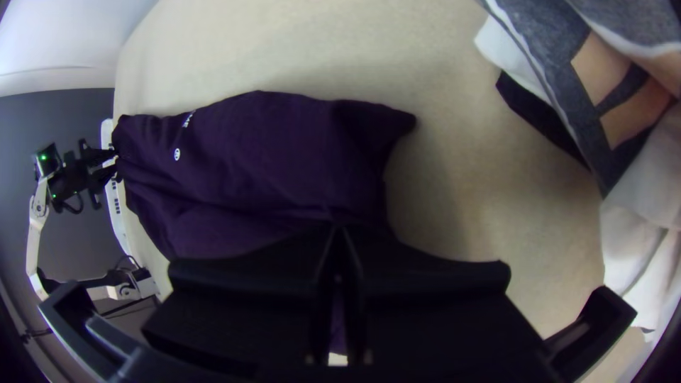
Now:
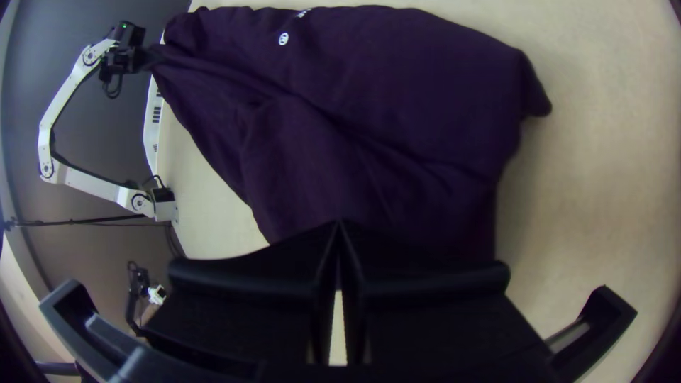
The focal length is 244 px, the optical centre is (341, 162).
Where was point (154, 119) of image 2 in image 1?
[117, 210]
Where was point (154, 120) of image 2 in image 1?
[117, 212]
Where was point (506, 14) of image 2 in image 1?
[257, 69]
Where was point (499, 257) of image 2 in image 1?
hidden
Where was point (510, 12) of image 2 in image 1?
[260, 66]
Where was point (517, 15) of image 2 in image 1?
[264, 66]
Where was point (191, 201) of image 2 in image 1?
[159, 272]
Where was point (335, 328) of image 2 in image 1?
hidden
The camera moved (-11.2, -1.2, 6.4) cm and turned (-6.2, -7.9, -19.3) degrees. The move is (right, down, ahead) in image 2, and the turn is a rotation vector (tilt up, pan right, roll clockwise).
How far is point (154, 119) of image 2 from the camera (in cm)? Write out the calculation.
In image 1: (117, 210)
Lens distortion: too large to triangulate
Estimated depth ≈ 90.5 cm
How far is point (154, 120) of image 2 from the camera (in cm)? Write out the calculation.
In image 1: (117, 212)
Lens distortion: too large to triangulate
Estimated depth ≈ 90.6 cm
